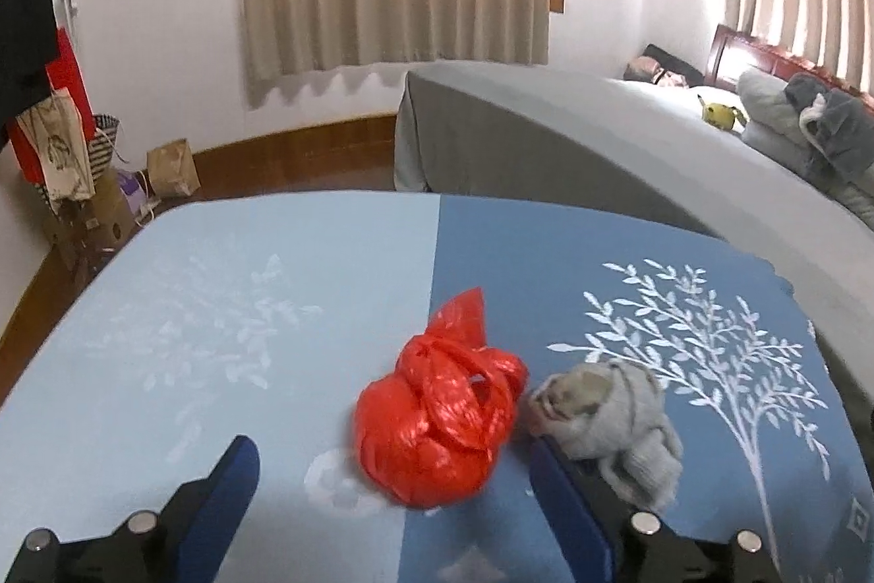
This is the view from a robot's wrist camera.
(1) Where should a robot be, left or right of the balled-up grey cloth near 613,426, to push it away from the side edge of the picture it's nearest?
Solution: right
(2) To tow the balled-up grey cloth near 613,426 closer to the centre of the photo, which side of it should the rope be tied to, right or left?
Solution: left
